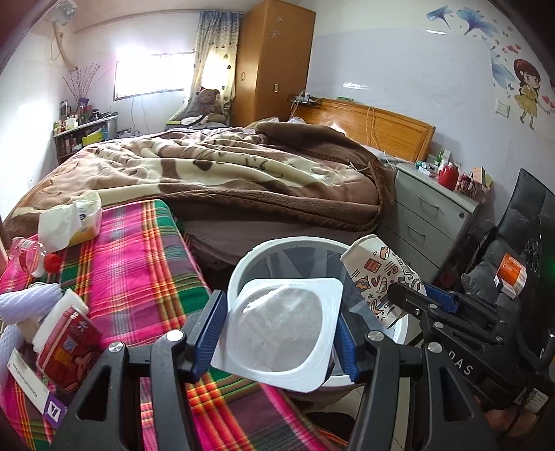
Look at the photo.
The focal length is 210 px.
Which sits further from the lens, the surface at (202,231) or the surface at (339,417)?
surface at (202,231)
From the surface at (318,229), how far is the surface at (254,401)? I need it in centimetres.
55.0
Which is further into the scene, the surface at (254,401) or the surface at (195,346)?
surface at (254,401)
If I'm looking through this camera, how far away is the surface at (318,229)? I need it in centimetres.
64.7
The surface at (378,111) is less than 47 cm from camera, true? Reply YES or NO.
NO
What is the distance between the camera and the surface at (329,106)? I need it in centimetres.
148.1
